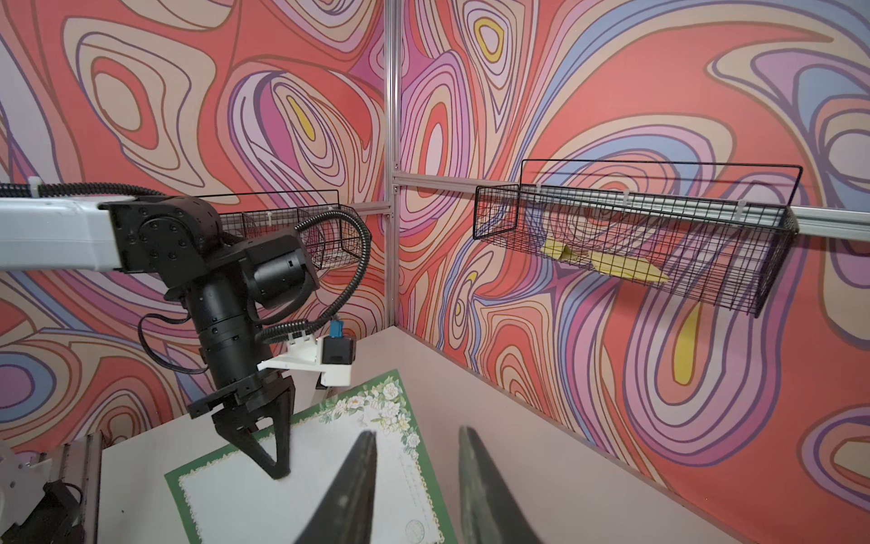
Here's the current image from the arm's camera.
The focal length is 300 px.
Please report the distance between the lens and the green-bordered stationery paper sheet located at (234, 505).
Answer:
12.0in
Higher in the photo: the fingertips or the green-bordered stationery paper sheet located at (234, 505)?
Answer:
the fingertips
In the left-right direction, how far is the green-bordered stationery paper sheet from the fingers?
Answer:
left by 7.4in
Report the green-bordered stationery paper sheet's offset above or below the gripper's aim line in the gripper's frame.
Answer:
down by 9.5in
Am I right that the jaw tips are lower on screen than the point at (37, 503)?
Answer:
no
